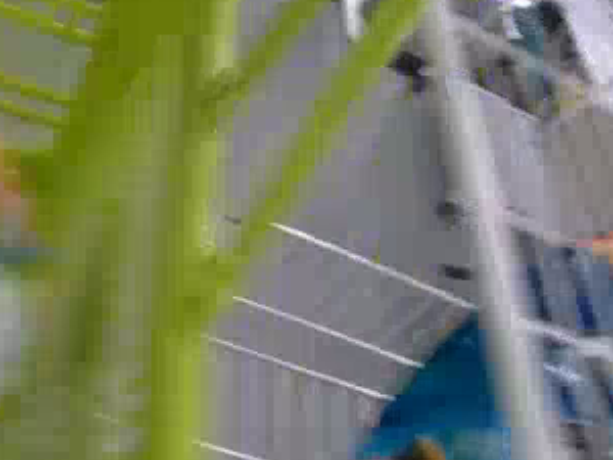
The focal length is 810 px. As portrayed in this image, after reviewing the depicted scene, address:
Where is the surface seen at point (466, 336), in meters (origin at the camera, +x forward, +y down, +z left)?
(0.429, 0.057, -0.084)

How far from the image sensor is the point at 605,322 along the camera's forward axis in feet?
1.244

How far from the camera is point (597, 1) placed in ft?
7.386

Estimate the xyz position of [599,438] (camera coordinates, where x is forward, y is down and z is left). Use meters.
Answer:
(0.361, 0.094, -0.131)

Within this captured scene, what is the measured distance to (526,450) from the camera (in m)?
0.216

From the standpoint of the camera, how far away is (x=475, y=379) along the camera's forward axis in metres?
0.411

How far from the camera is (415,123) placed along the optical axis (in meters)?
2.344

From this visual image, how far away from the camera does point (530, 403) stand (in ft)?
0.728

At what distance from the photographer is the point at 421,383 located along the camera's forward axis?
0.444 meters

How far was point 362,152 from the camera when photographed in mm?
2126

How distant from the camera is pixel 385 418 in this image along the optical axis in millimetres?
456
